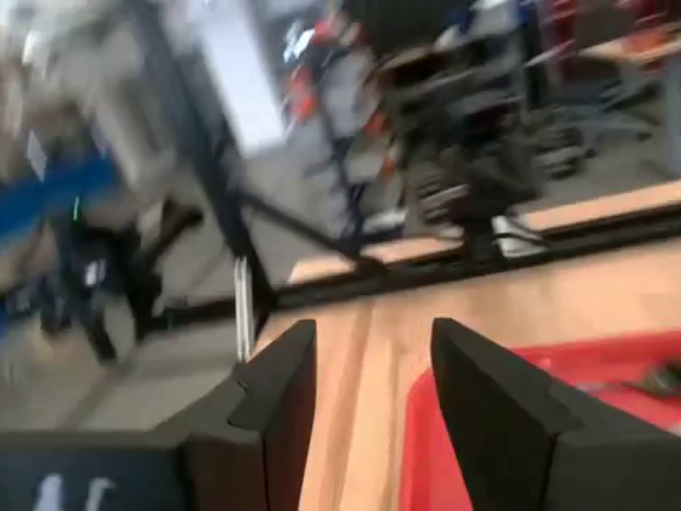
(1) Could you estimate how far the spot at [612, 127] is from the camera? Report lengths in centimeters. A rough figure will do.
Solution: Close to 372cm.
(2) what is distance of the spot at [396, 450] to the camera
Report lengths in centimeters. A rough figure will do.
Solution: 45cm, roughly.
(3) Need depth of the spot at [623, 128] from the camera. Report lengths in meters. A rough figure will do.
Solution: It's about 3.65m away.
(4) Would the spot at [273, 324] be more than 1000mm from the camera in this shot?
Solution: Nope.
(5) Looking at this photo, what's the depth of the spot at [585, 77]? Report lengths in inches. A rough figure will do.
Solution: The spot at [585, 77] sits about 139in away.
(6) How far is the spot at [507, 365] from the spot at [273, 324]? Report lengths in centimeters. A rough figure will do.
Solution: About 70cm.
